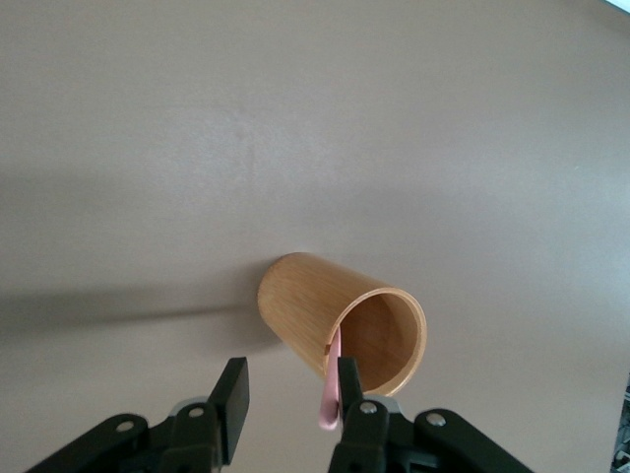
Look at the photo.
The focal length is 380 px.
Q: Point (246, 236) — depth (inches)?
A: 12.8 inches
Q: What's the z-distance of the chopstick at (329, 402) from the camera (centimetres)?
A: 18.6 centimetres
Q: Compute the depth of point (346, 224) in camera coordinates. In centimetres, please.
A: 36.7 centimetres
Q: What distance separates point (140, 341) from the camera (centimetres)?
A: 30.0 centimetres
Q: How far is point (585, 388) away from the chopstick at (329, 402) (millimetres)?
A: 657 millimetres
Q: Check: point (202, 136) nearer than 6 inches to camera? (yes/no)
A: no
